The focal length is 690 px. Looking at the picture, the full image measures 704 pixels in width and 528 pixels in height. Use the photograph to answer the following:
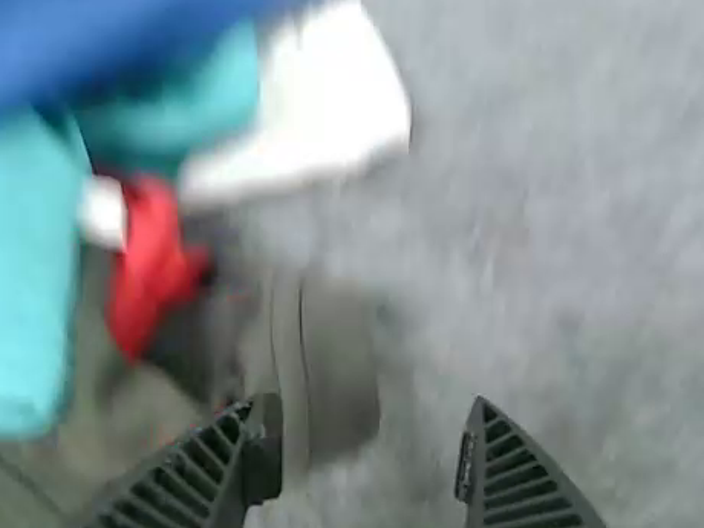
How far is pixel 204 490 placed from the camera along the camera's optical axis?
0.341 ft

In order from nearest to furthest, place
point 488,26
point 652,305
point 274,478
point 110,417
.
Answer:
point 274,478 < point 110,417 < point 652,305 < point 488,26

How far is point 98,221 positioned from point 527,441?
0.117 meters

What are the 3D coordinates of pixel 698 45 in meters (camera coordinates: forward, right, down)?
(0.309, 0.149, -0.094)

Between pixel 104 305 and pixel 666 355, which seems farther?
pixel 666 355

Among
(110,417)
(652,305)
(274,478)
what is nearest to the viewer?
(274,478)

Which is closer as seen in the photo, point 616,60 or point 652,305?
point 652,305

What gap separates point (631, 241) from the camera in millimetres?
248

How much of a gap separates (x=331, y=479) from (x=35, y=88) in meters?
0.131

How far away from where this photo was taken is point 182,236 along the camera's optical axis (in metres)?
0.243

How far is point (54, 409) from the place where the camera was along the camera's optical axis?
14.7 centimetres

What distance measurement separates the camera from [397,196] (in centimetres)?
25.6

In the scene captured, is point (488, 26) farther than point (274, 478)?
Yes

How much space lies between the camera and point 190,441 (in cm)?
11.0

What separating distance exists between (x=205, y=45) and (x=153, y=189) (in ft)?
0.153

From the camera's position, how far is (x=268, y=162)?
0.840ft

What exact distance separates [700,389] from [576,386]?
0.038 m

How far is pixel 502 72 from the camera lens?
29.5 centimetres

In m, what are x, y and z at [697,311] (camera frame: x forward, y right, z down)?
(0.232, 0.114, 0.016)

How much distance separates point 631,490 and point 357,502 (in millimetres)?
79

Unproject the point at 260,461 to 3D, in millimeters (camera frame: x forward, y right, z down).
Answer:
(116, -16, 34)

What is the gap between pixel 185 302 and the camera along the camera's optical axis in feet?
0.658

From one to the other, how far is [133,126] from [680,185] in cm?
19.5
